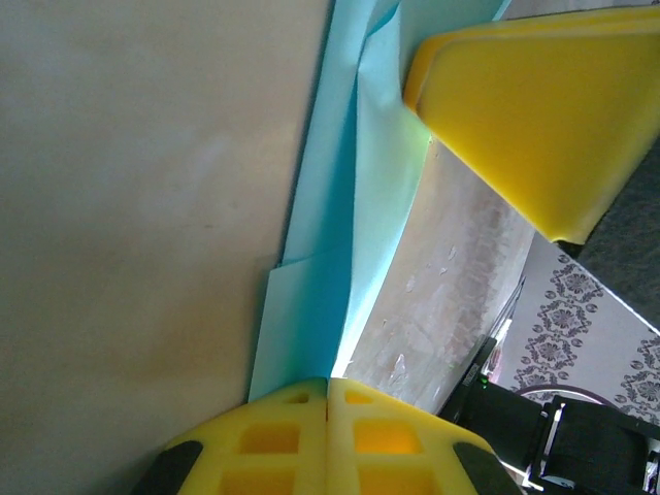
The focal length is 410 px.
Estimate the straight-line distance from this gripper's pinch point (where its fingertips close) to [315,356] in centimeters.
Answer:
1.0

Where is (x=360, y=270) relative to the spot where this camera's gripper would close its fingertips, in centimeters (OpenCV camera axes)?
(0.8, -2.9, 0.6)

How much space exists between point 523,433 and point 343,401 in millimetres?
333

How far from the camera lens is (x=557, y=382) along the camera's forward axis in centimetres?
62.3

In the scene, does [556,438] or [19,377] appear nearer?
[19,377]

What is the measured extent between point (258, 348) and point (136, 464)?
0.03m

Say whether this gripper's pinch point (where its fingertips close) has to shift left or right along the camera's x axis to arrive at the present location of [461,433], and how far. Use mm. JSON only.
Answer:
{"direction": "right", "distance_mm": 22}

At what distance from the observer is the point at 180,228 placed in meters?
0.05

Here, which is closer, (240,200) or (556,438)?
(240,200)

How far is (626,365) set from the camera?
0.57 metres

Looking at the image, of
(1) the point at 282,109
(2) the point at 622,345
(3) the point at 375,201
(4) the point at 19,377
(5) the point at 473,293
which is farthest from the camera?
(2) the point at 622,345

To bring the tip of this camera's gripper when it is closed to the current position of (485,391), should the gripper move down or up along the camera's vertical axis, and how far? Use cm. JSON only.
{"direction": "down", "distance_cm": 9.4}

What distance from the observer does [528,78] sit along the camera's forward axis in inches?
2.60

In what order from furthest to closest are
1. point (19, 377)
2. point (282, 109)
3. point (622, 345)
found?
point (622, 345) → point (282, 109) → point (19, 377)

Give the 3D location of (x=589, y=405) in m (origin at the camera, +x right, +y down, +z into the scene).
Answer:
(0.219, 0.128, 0.330)

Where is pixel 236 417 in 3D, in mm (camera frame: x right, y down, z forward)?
(-16, 30, 73)

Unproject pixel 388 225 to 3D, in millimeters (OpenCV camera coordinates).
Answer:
(16, -7, 103)

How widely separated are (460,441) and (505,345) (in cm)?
67.1

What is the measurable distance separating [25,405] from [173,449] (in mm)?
25

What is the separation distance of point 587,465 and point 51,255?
1.254 feet

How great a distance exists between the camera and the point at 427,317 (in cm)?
18.2

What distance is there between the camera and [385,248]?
10.6cm

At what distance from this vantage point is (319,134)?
0.233ft

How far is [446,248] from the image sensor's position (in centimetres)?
17.2

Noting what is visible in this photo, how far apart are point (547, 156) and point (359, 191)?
3.6cm

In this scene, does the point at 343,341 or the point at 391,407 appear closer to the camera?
the point at 391,407

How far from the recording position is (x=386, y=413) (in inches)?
2.91
